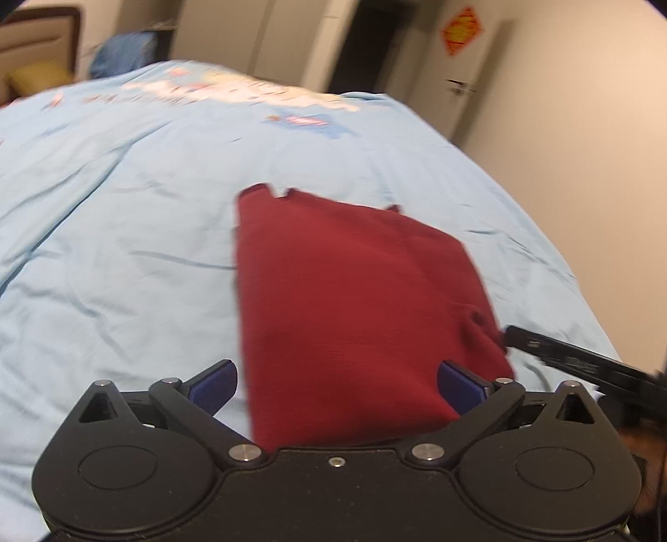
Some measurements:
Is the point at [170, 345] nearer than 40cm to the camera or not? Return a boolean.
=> true
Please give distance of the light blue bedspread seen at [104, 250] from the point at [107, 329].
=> 9.7cm
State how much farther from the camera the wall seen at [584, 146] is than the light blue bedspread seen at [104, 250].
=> 100.2cm
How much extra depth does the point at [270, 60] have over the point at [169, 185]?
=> 184.7cm
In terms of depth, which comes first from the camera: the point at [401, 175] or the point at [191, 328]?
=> the point at [191, 328]
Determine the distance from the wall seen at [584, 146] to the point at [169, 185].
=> 196.5cm
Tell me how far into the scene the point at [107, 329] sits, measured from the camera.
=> 18.1cm
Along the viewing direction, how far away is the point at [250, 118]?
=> 68.4cm
